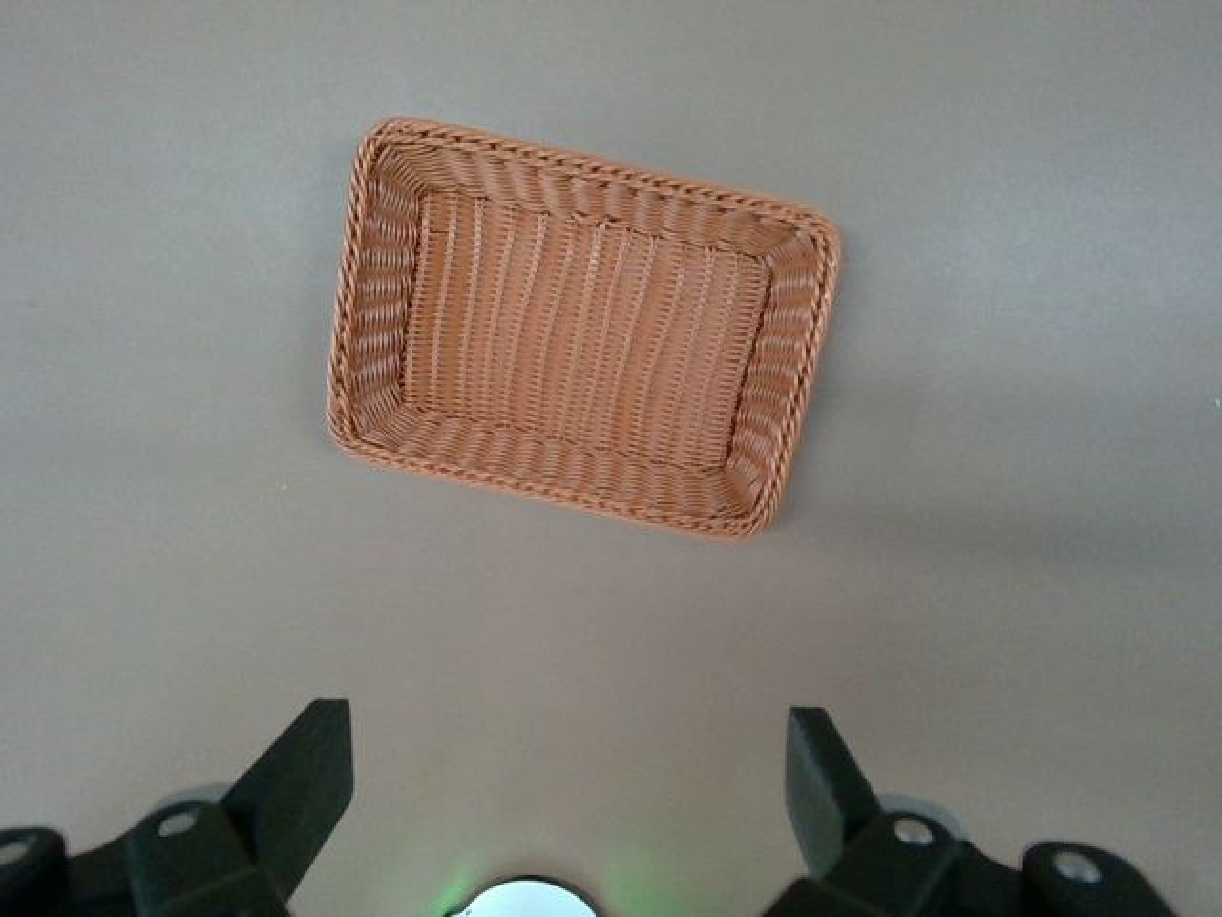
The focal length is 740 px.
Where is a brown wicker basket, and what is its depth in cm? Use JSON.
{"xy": [382, 365], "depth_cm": 57.9}
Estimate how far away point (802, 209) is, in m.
0.503
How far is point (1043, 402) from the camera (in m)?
0.590
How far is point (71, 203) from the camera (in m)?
0.576
